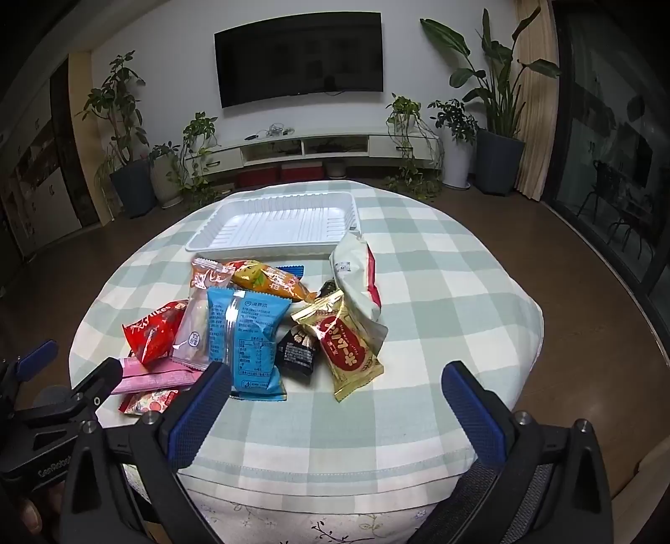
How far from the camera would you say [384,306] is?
0.285 m

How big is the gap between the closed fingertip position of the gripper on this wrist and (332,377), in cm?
11.0

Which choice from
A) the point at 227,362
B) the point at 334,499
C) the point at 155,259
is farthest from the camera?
the point at 155,259

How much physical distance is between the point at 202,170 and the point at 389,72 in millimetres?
1710

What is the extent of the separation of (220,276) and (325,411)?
16.5 cm

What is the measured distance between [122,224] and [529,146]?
3.865 m

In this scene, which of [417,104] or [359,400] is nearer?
[359,400]

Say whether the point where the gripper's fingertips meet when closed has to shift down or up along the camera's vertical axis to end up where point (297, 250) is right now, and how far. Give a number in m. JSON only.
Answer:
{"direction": "up", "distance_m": 0.091}

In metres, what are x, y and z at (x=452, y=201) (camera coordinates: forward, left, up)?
(1.649, -0.847, 0.644)

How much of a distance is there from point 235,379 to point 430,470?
179 millimetres

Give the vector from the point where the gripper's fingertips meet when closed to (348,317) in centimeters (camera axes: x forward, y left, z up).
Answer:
(9.8, -1.0, 1.2)

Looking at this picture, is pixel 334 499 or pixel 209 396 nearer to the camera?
pixel 209 396

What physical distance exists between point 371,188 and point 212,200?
169.1 cm

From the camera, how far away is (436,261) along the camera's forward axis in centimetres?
34.6

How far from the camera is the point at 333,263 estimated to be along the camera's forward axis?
286 mm

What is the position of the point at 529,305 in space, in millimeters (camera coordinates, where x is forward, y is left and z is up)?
(287, -273, -21)

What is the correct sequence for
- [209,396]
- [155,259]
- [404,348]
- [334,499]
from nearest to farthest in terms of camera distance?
[209,396] → [334,499] → [404,348] → [155,259]

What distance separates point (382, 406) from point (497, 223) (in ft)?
5.598

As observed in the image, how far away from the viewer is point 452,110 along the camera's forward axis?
1.469m

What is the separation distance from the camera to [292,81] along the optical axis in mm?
1532

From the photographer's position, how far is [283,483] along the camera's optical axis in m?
0.152

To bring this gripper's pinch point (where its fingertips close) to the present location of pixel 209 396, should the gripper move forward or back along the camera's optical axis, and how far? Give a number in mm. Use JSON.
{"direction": "back", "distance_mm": 50}

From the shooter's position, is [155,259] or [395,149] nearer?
[155,259]

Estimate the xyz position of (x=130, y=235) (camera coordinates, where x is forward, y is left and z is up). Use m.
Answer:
(1.618, 1.738, 0.464)

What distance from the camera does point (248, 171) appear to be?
6.258 feet

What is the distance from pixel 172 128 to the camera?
1.607m

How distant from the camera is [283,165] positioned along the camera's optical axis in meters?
1.889
